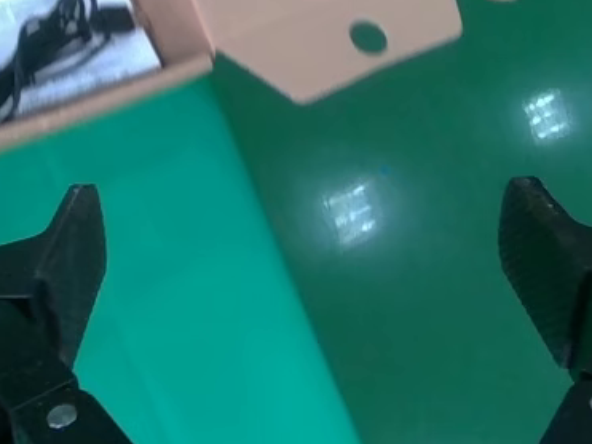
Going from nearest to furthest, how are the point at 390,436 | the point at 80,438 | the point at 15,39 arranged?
the point at 80,438, the point at 15,39, the point at 390,436

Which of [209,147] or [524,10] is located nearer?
[209,147]

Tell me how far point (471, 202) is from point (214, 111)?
0.666 feet

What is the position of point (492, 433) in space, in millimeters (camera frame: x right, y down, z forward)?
(131, 142, 487)

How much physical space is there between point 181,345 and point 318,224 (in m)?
0.112

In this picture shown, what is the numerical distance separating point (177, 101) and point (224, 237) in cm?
8.1

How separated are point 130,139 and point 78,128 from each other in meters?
0.028

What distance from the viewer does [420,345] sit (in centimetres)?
46.1

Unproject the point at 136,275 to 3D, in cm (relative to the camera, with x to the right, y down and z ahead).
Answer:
(-8.4, 2.8, 36.4)

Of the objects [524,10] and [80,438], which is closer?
[80,438]

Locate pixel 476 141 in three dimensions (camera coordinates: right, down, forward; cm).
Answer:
(12.8, -5.8, 50.2)

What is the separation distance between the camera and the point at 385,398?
0.442m

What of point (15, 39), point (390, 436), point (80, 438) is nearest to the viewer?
point (80, 438)

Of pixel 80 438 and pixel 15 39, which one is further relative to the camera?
pixel 15 39

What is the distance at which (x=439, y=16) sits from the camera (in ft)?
1.408

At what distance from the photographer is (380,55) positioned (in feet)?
1.325

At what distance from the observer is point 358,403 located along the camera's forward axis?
43.1 cm

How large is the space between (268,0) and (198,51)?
48 millimetres

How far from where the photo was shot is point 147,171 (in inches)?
14.66

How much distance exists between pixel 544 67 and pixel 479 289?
187mm

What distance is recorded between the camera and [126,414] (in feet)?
1.162

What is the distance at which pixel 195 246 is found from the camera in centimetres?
38.4

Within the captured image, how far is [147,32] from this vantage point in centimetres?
37.8
